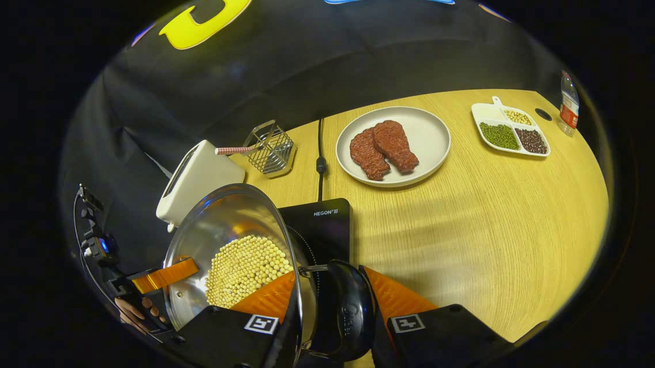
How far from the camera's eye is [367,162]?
30.1 centimetres

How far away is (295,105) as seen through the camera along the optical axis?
0.473m

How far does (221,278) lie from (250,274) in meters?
0.056

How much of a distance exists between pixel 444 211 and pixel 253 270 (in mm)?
258

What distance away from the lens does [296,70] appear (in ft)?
1.257

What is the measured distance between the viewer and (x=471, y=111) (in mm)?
293

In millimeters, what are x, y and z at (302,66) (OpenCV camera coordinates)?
(-64, -333, 374)

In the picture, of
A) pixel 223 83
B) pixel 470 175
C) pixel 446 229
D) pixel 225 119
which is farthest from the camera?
pixel 225 119

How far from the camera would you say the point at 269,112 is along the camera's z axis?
1.613 ft

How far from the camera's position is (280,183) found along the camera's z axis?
0.395 meters

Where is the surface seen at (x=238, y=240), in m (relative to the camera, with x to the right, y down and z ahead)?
(-0.120, 0.084, 0.215)

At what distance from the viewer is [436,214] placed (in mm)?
219

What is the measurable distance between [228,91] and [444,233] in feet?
2.039

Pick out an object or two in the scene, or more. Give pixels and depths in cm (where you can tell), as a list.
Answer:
- power cord (321,159)
- bottle (567,104)
- pot (222,228): 22.5 cm
- cooktop (323,225): 22.4 cm

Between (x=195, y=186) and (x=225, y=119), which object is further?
(x=225, y=119)

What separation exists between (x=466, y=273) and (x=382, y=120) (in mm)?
352

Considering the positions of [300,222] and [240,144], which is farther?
[240,144]

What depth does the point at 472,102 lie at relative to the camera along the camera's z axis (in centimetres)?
30.5
